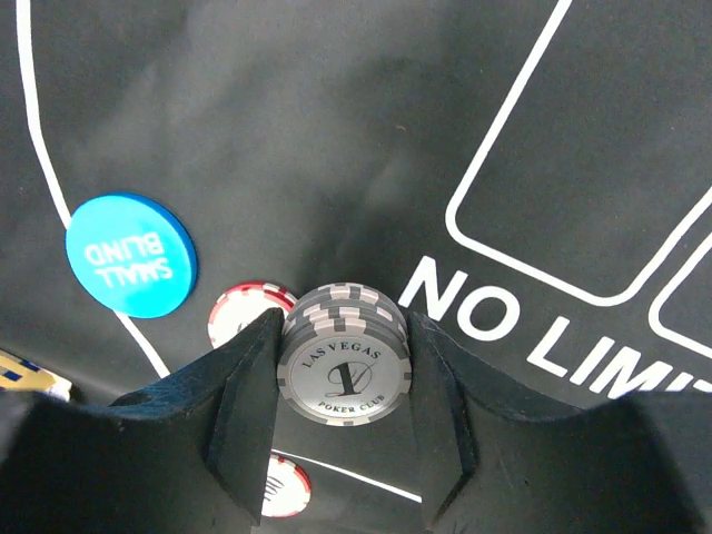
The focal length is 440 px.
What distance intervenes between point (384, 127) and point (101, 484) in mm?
120

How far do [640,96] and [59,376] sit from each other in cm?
25.1

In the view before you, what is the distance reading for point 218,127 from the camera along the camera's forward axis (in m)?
0.145

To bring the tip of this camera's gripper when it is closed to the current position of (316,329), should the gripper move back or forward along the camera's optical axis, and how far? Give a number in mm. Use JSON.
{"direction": "back", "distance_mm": 28}

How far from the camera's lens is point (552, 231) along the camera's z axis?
144mm

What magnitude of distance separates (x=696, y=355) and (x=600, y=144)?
88mm

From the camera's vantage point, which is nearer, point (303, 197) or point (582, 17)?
point (582, 17)

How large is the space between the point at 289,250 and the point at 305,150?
37mm

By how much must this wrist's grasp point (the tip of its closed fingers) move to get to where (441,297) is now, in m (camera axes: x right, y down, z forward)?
(0.035, -0.007, 0.010)

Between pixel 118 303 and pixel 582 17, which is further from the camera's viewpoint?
pixel 118 303

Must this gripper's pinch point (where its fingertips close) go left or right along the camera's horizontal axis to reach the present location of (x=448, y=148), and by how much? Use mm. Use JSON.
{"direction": "right", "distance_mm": 33}

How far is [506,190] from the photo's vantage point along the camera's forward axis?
14.1cm

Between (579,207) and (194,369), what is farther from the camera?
(579,207)

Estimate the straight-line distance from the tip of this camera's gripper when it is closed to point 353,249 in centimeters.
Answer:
2.5

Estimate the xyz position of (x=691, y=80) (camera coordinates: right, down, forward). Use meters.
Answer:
(0.095, -0.052, 0.122)

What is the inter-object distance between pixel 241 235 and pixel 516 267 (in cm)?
9.8

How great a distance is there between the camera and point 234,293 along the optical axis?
0.536 feet

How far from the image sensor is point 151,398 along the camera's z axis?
73 mm

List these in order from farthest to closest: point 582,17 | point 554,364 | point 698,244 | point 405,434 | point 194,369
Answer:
point 405,434, point 554,364, point 698,244, point 582,17, point 194,369

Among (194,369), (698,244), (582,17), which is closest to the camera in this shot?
(194,369)

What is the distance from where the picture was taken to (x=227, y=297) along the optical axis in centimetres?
16.4

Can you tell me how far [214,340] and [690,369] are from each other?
179 mm

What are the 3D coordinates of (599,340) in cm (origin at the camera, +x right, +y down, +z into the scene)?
(8.9, 2.7, 15.8)

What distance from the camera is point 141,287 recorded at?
168 mm

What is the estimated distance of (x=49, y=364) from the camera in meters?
0.198

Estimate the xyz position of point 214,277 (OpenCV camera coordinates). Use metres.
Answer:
(-0.053, 0.005, 0.168)

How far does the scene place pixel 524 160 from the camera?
13.7cm
